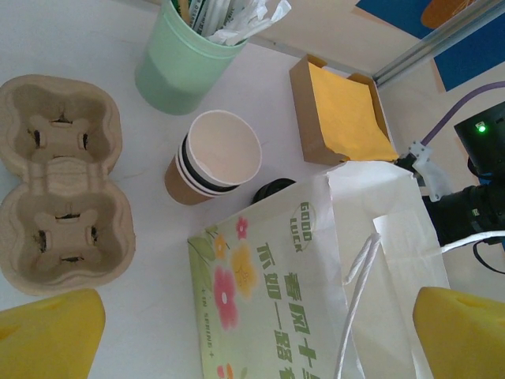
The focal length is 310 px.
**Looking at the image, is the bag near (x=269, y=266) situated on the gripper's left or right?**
right

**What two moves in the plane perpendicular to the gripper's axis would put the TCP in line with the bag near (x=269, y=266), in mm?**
right: 11 millimeters, down: 91 millimeters

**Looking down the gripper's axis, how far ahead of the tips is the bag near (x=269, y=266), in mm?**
about 127 millimeters

